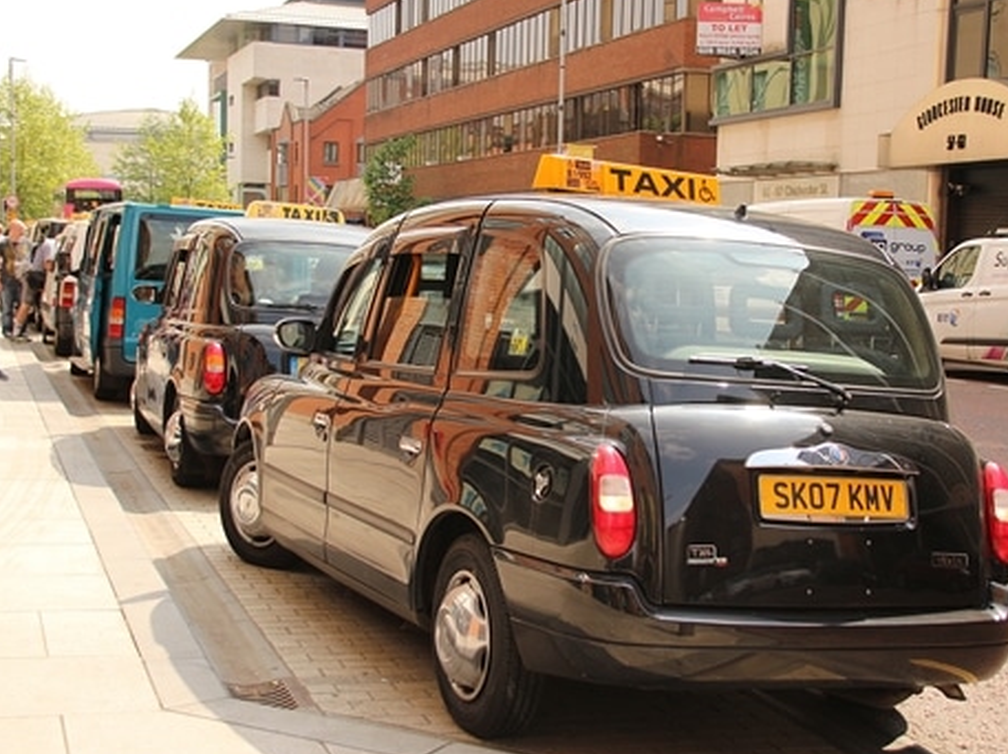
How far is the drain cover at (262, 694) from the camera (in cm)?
484.8
